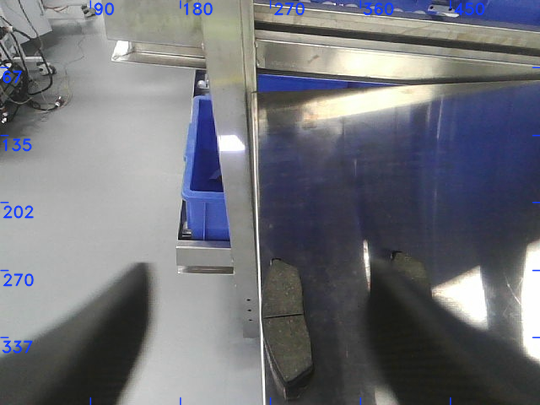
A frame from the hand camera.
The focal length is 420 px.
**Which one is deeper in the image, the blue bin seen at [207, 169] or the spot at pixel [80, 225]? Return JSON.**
{"estimate": "spot at pixel [80, 225]"}

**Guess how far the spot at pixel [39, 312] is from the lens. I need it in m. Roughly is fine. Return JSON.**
{"estimate_m": 1.14}

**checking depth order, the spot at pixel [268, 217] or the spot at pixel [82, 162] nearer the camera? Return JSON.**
{"estimate": "spot at pixel [268, 217]"}

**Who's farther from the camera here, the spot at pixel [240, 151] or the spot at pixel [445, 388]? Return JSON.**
{"estimate": "spot at pixel [240, 151]"}

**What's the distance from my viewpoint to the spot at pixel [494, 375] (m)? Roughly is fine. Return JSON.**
{"estimate_m": 0.08}

